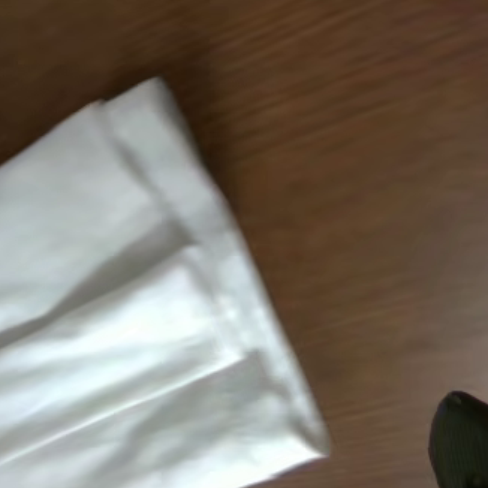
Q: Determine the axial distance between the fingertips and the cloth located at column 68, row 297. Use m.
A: It's 0.097 m.
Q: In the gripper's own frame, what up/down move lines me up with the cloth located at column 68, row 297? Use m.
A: The gripper should go 0.033 m down.
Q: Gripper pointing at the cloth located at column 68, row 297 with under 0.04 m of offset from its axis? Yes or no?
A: No
